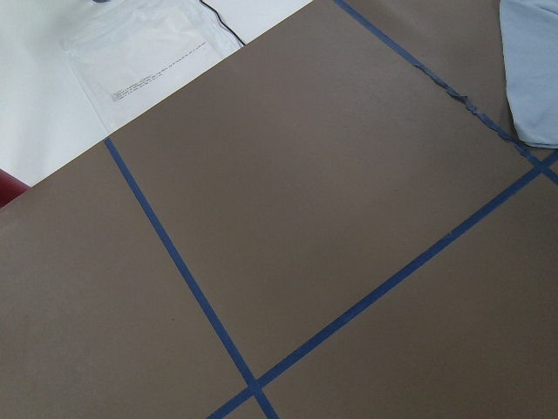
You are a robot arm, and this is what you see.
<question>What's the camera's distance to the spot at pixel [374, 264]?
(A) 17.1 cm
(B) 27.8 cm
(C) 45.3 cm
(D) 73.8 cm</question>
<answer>C</answer>
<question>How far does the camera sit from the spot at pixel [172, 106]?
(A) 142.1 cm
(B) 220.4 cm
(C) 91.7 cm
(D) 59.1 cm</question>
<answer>D</answer>
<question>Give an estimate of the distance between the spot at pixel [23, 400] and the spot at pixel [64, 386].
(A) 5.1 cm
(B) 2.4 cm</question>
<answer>A</answer>
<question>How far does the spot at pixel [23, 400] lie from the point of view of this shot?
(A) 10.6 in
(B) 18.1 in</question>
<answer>B</answer>
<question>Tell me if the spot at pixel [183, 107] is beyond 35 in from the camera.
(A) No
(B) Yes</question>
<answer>A</answer>
